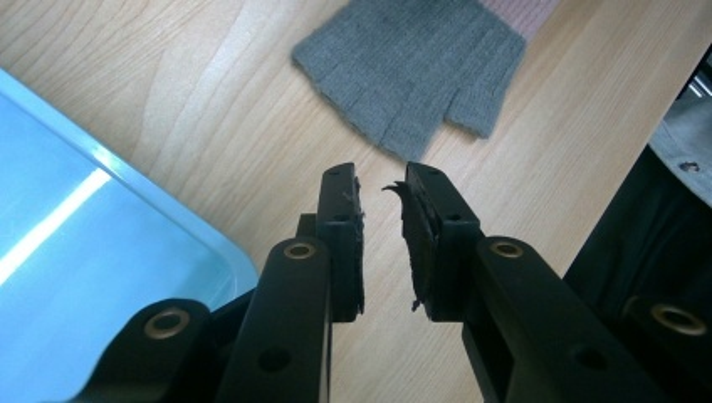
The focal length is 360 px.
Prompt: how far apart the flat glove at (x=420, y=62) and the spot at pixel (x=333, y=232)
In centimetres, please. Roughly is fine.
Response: 16cm.

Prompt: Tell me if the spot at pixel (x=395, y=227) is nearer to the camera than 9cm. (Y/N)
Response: N.

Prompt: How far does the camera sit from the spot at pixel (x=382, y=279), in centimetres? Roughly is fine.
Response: 20cm.

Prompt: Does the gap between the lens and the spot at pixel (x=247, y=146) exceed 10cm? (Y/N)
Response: Y.

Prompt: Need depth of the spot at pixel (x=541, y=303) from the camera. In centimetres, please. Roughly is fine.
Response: 6cm.

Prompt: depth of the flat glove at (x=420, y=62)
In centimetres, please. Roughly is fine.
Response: 21cm.

